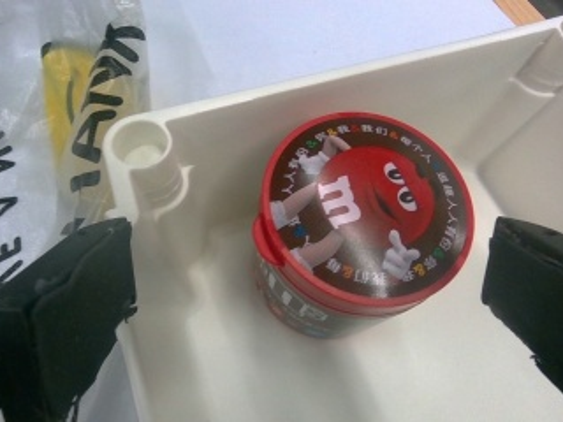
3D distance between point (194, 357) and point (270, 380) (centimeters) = 3.3
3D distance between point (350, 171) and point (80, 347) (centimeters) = 8.2
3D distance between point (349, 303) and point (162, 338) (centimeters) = 8.9
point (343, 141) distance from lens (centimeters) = 12.0
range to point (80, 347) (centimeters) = 6.2
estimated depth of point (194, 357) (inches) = 6.2
